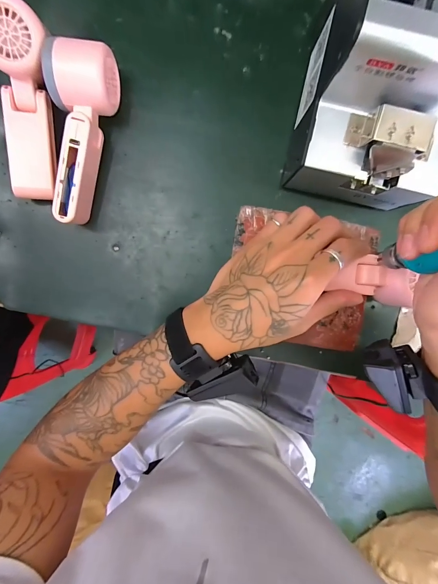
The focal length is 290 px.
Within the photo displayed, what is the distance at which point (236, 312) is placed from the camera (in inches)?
9.66

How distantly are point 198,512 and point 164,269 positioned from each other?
0.797ft

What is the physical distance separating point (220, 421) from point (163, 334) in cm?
22.7

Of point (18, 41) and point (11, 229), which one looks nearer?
point (18, 41)

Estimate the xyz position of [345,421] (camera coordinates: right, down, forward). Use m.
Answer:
(0.500, 0.512, 1.140)

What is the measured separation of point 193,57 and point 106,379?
34.7 cm

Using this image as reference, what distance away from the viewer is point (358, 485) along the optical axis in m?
1.15

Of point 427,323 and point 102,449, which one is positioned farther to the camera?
point 102,449

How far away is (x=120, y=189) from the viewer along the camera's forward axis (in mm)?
322

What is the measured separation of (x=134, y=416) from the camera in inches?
11.15

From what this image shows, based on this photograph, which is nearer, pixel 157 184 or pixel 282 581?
pixel 282 581

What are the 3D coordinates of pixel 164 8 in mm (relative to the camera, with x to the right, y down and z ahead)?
(-57, -298, 303)

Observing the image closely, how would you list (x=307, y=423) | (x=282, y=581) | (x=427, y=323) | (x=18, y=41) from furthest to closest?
(x=307, y=423), (x=18, y=41), (x=282, y=581), (x=427, y=323)

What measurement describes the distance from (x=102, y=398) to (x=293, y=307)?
199 millimetres

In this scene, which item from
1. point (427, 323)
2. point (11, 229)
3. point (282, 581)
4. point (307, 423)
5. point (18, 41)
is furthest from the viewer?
point (307, 423)

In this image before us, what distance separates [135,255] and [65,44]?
0.20 meters

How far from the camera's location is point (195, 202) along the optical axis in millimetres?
324

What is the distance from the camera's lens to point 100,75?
0.869ft

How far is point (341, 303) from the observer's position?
10.27 inches

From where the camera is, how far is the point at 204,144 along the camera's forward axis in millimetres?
318

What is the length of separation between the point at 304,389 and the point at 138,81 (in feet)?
1.55

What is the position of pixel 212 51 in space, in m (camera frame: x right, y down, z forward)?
(-0.007, -0.256, 0.308)

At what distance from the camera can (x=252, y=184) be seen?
329mm
